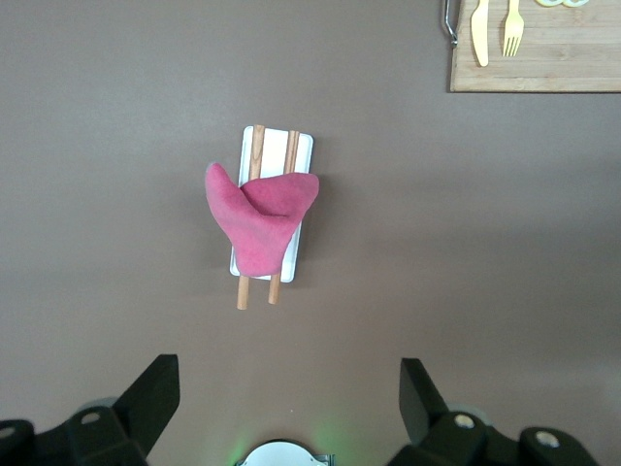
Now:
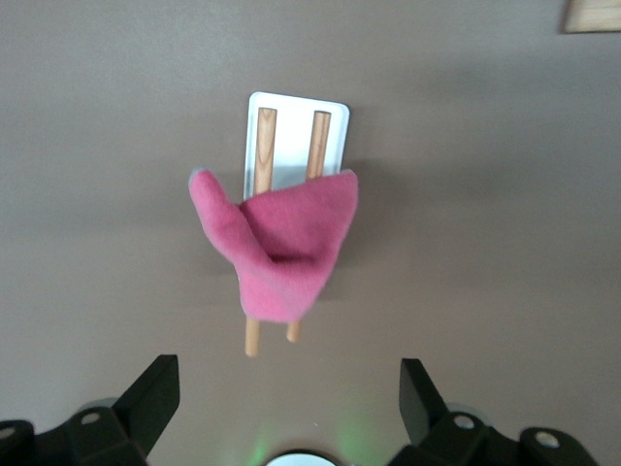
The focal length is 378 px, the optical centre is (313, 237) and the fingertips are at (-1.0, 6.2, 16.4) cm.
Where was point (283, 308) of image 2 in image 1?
[267, 256]
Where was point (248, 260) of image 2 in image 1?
[246, 214]
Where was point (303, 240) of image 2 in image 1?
[281, 207]
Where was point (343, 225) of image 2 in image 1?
[309, 199]
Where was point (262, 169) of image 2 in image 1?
[255, 163]
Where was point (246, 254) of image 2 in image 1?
[245, 211]
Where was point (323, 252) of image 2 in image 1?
[295, 212]
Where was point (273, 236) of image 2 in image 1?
[261, 205]
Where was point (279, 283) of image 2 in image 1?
[266, 228]
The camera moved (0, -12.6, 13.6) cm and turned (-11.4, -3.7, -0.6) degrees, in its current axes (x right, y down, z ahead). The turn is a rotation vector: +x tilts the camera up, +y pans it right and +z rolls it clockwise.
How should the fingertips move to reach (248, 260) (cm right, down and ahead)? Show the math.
Match in image 1: (246, 214)
Lens distortion: small
Corrected for the turn = (246, 214) rotated by (11.4, 3.7, 0.6) degrees = (270, 137)
Shift in y = 137 − 260 = -123 px
Pixels from centre = 137 − 237 = -100 px
Depth = (focal length × move down − pixels from centre × move ahead) / shift = (378 × (-12.6) − (-100) × 13.6) / (-123) = (-4762.8 − (-1360)) / (-123) = -3402.8 / (-123) = 27.7 cm
Right of the camera = (x − centre x) × depth / focal length = (248 − 313) × 27.7 / 378 = -4.8 cm
Down from the camera = (y − centre y) × depth / focal length = (260 − 237) × 27.7 / 378 = 1.7 cm
From the fingertips = (right, down, depth) − fingertips = (-4.8, 1.7, 27.7) − (-1.0, 6.2, 16.4) = (-3.8, -4.5, 11.3) cm
Between the fingers? no
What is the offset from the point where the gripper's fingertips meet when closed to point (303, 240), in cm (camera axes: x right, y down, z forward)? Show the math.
Match in image 1: (281, 207)
Lens distortion: small
Corrected for the turn = (281, 207) rotated by (11.4, 3.7, 0.6) degrees = (306, 129)
Shift in y = 129 − 240 = -111 px
Pixels from centre = 129 − 237 = -108 px
Depth = (focal length × move down − pixels from centre × move ahead) / shift = (378 × (-12.6) − (-108) × 13.6) / (-111) = (-4762.8 − (-1468.8)) / (-111) = -3294 / (-111) = 29.7 cm
Right of the camera = (x − centre x) × depth / focal length = (303 − 313) × 29.7 / 378 = -0.8 cm
Down from the camera = (y − centre y) × depth / focal length = (240 − 237) × 29.7 / 378 = 0.2 cm
From the fingertips = (right, down, depth) − fingertips = (-0.8, 0.2, 29.7) − (-1.0, 6.2, 16.4) = (0.2, -6.0, 13.3) cm
Between the fingers? no
